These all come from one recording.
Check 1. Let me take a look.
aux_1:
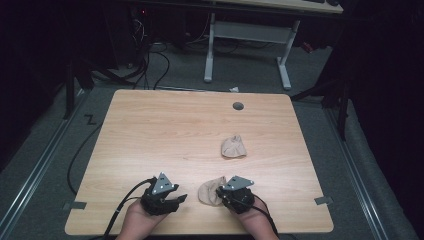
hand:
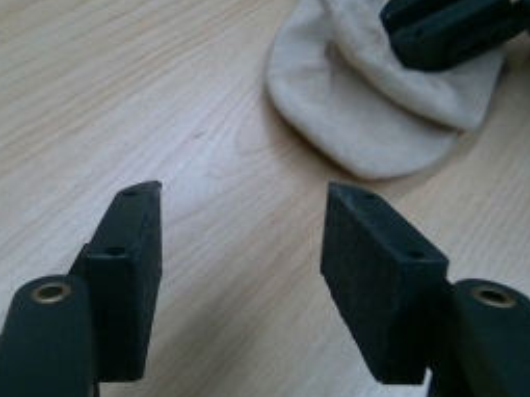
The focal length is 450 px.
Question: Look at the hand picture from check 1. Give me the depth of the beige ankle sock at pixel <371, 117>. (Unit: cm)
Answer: 17.7 centimetres

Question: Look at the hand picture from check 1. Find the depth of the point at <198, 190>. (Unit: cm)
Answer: 15.3 centimetres

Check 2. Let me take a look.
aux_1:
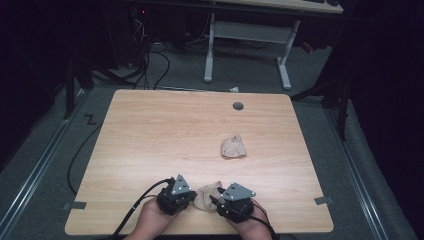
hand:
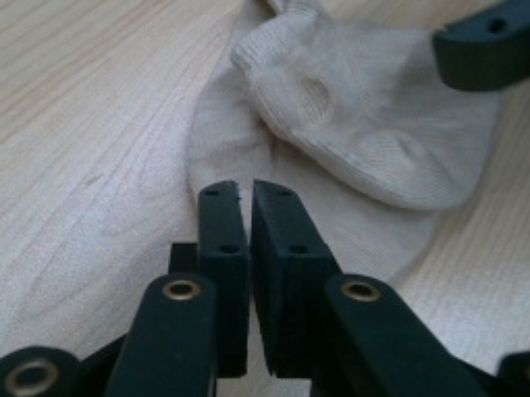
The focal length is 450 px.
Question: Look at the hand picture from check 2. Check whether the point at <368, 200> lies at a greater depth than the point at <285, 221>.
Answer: yes

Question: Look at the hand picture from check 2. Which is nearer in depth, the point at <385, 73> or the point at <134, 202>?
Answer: the point at <134, 202>

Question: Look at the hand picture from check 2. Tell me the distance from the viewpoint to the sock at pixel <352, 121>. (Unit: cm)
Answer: 13.6 centimetres

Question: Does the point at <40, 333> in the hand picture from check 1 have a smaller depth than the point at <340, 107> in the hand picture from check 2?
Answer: yes

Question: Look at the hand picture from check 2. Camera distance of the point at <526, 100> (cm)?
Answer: 17.5 centimetres

